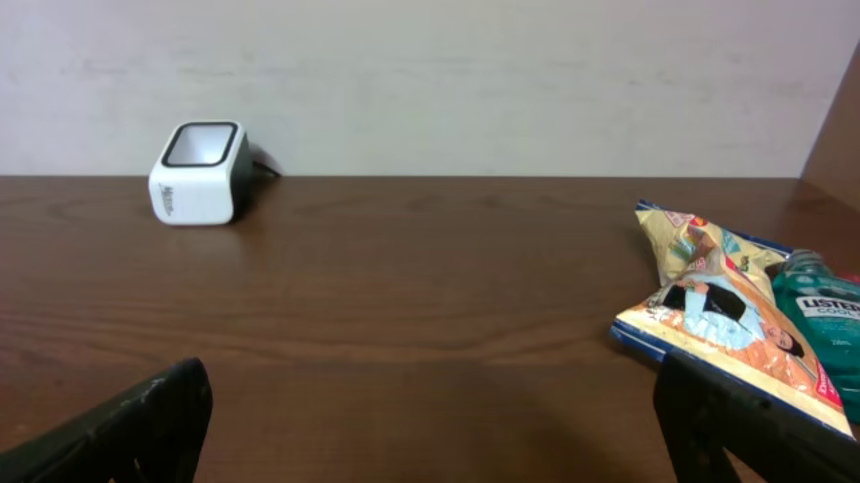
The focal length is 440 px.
In 3D, how far are the fingertips from the teal bottle @ 816,297?
1: 39.7 cm
2: 19.0 cm
=> 1
